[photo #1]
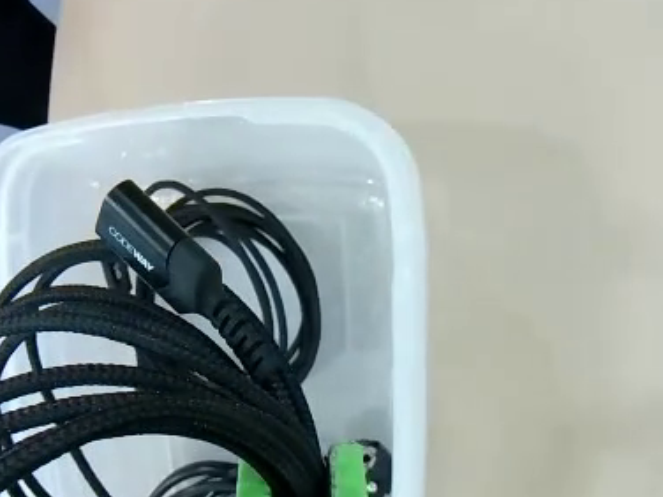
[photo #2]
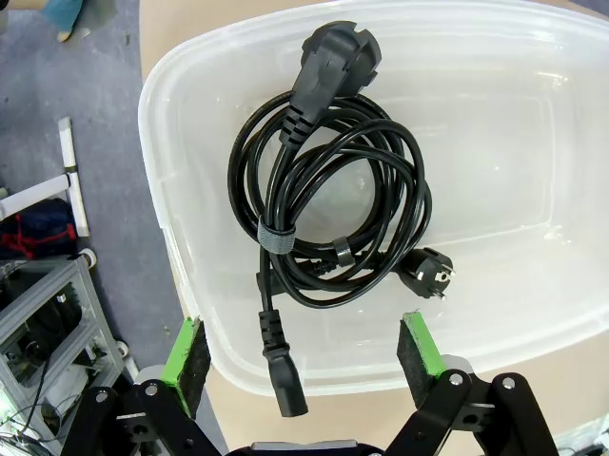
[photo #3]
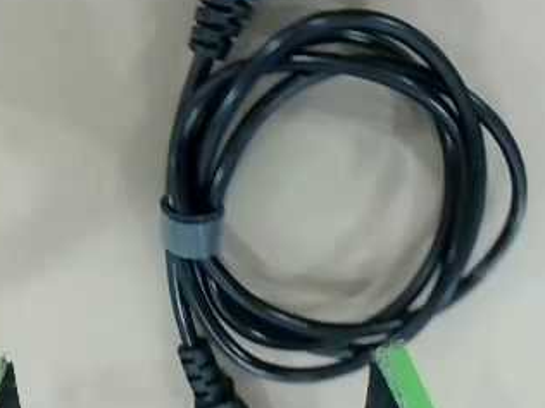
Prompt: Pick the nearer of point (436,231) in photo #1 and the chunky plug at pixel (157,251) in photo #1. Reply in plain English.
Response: Looks like the chunky plug at pixel (157,251) in photo #1.

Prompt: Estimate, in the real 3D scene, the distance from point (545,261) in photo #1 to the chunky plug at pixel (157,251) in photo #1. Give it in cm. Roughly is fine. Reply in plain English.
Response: Somewhere around 25 centimeters.

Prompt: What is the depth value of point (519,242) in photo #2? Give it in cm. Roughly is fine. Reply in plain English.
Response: Roughly 27 centimeters.

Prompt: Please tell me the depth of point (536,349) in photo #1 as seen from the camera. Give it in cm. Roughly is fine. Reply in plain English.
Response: It's roughly 33 centimeters from the lens.

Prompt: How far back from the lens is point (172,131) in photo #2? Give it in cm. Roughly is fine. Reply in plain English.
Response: 16 centimeters.

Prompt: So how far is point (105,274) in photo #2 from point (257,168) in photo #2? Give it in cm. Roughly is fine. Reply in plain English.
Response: Straight line: 142 centimeters.

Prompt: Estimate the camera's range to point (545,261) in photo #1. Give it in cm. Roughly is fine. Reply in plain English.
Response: 33 centimeters from the camera.

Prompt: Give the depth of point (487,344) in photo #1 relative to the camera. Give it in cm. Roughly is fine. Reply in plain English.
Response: The depth is 34 centimeters.

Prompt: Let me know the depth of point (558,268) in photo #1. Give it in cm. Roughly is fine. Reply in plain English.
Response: Approximately 33 centimeters.

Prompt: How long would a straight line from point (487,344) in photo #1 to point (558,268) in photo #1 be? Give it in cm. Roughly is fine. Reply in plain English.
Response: Around 6 centimeters.

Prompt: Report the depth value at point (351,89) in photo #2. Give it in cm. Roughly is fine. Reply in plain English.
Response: 14 centimeters.

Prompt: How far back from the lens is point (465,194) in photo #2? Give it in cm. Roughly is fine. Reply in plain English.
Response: The camera is 26 centimeters from point (465,194) in photo #2.

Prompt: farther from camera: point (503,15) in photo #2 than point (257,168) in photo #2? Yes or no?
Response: no

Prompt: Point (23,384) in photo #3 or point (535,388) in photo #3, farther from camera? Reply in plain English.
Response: Point (535,388) in photo #3 is further away.

